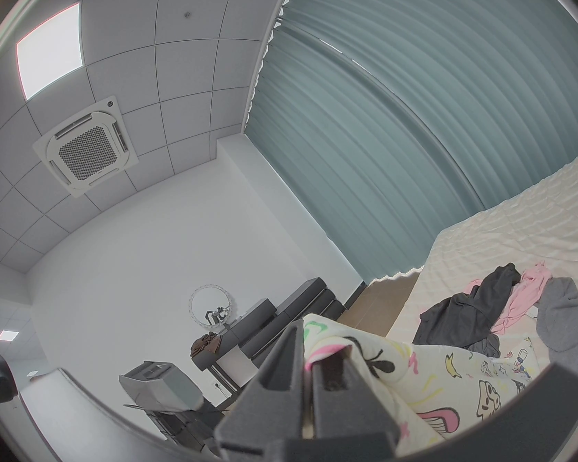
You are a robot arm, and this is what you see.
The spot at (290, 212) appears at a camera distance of 2.31 m.
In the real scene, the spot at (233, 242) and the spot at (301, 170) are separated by 1.26 m, point to point.
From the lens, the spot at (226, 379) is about 1.56 m away.
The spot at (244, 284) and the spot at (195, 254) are 0.72 m apart.
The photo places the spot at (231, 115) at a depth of 2.17 m.
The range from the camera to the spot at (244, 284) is 2.15 m.
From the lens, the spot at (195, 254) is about 2.09 m away.
